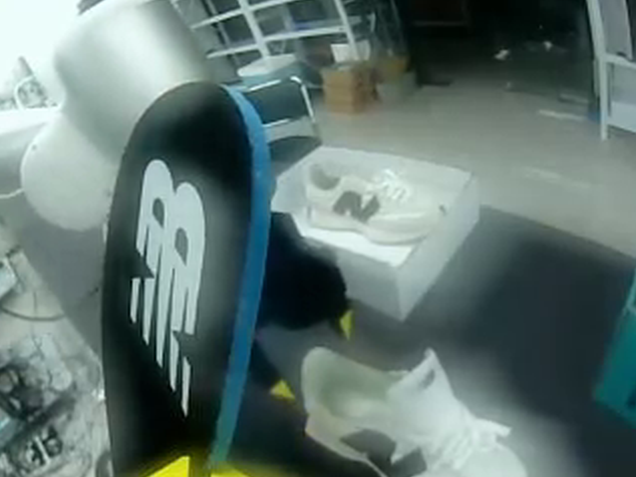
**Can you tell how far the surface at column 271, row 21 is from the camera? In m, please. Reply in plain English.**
Its depth is about 4.13 m.

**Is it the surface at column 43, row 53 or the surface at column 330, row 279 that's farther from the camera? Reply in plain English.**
Farther: the surface at column 43, row 53

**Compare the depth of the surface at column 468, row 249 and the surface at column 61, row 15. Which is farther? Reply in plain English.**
The surface at column 61, row 15, it's more distant.

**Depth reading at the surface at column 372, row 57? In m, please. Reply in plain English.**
The camera is 3.37 m from the surface at column 372, row 57.

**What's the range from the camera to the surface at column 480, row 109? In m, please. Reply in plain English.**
Roughly 3.04 m from the viewpoint.

